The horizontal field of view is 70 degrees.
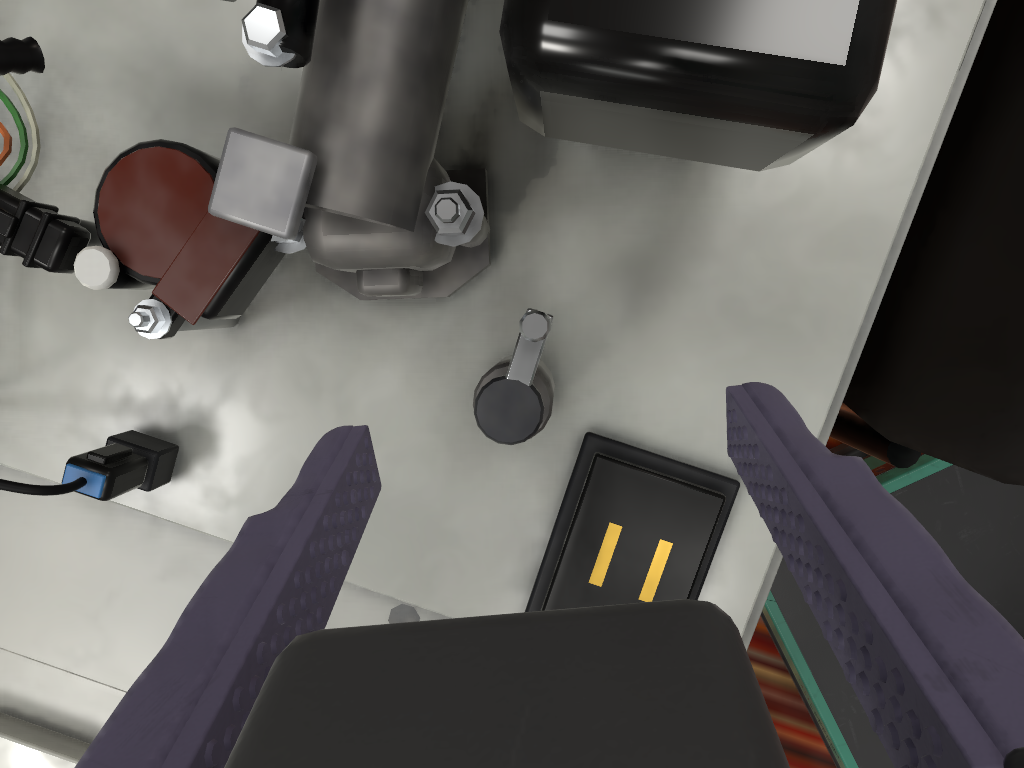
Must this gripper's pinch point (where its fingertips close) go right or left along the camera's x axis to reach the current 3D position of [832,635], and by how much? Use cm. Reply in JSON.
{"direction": "right", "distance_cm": 3.8}

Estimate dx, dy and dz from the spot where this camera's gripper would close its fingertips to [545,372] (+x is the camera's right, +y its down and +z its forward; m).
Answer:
(0.006, -0.017, 0.143)

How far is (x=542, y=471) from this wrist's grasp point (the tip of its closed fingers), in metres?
0.18

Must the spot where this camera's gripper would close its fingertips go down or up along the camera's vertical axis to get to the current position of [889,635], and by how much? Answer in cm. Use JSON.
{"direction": "down", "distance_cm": 1.7}

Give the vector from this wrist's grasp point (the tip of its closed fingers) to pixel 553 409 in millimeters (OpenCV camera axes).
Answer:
(11, 0, 174)

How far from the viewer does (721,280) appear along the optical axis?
1.082ft

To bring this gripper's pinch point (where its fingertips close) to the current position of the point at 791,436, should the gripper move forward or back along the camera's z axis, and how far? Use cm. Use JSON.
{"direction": "back", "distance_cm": 3.4}

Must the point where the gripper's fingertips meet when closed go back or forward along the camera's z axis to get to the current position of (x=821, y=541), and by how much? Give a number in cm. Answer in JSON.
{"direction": "back", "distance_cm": 6.1}

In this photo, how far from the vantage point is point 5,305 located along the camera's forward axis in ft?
1.17

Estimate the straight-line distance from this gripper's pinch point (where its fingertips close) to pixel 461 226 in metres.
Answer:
0.12

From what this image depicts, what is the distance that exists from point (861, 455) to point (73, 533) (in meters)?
0.92

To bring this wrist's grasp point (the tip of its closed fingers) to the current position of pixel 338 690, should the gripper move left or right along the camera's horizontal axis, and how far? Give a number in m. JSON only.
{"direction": "left", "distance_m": 0.019}

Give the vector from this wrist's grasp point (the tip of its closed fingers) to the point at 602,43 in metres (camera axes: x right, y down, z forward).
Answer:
(0.015, -0.101, 0.022)

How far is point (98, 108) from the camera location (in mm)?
341

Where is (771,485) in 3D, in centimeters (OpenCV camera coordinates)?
(4.7, 1.8, 13.2)

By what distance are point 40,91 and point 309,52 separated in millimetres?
201

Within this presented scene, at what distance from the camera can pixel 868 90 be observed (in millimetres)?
190

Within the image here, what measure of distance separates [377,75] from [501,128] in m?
0.10

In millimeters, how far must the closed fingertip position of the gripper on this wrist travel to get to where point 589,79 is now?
100

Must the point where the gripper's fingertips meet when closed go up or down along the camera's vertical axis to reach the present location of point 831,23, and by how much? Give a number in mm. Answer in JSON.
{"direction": "up", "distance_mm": 104}
